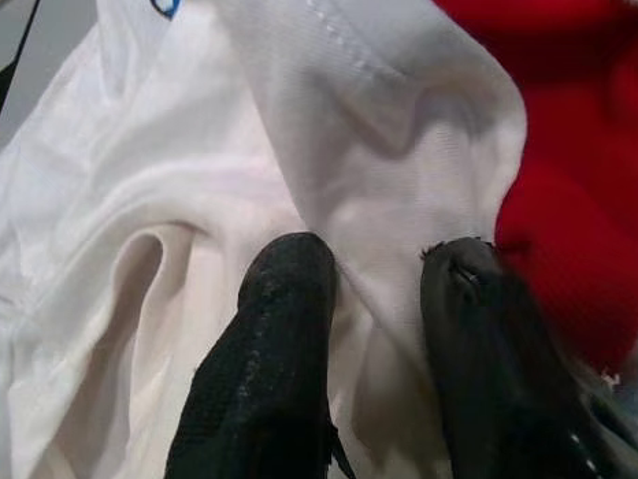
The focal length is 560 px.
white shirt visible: True.
